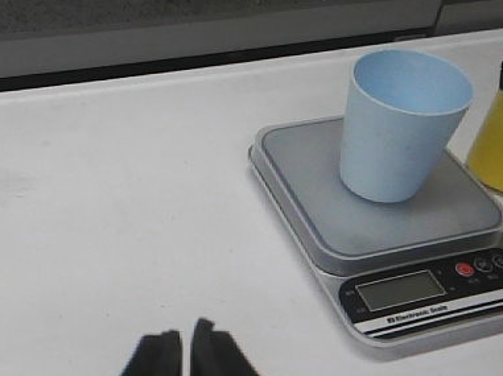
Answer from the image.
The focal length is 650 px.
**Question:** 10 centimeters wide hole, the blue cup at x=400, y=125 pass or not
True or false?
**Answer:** True.

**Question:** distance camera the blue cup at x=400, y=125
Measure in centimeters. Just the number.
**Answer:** 38.9

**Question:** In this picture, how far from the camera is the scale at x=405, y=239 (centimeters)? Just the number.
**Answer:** 42.6

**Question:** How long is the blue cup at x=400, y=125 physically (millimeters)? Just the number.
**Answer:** 100

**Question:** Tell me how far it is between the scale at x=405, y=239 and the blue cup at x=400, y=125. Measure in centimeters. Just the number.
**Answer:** 8.0

